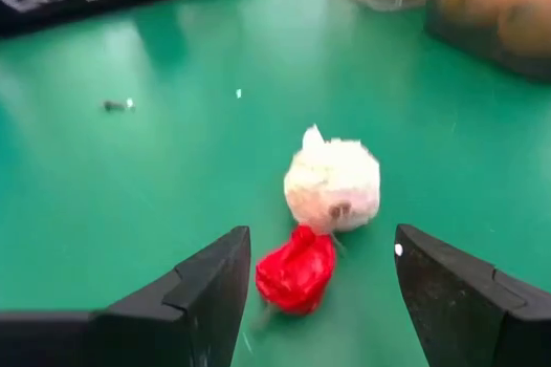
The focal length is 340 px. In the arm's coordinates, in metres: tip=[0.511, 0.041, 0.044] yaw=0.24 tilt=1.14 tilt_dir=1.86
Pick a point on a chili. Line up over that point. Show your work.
Chili: pixel (296, 272)
Going straight down, the gripper lands at: (324, 285)
Error right in the image ≈ -0.010 m
Error up in the image ≈ 0.004 m
Image right, in the arm's axes = (cos(yaw), sin(yaw)) = (cos(0.24), sin(0.24)) = (0.971, 0.238)
Image up, in the arm's axes = (-sin(yaw), cos(yaw)) = (-0.238, 0.971)
Move = error right × image right + error up × image up = -0.010 × (0.971, 0.238) + 0.004 × (-0.238, 0.971) = (-0.011, 0.002) m
Goal = tip + move = (0.511, 0.041) + (-0.011, 0.002) = (0.500, 0.043) m
Distance to move = √((-0.011)² + 0.002²) = 0.011 m
Lined up to begin with (within 0.02 m)? 0.011 < 0.02, so yes
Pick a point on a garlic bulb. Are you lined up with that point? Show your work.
Garlic bulb: pixel (332, 185)
Going straight down, the gripper lands at: (324, 285)
Error right in the image ≈ 0.006 m
Error up in the image ≈ 0.038 m
Image right, in the arm's axes = (cos(yaw), sin(yaw)) = (cos(0.24), sin(0.24)) = (0.971, 0.238)
Image up, in the arm's axes = (-sin(yaw), cos(yaw)) = (-0.238, 0.971)
Move = error right × image right + error up × image up = 0.006 × (0.971, 0.238) + 0.038 × (-0.238, 0.971) = (-0.003, 0.038) m
Goal = tip + move = (0.511, 0.041) + (-0.003, 0.038) = (0.508, 0.079) m
Distance to move = √((-0.003)² + 0.038²) = 0.038 m
Lined up (within 0.02 m)? 0.038 ≥ 0.02, so no
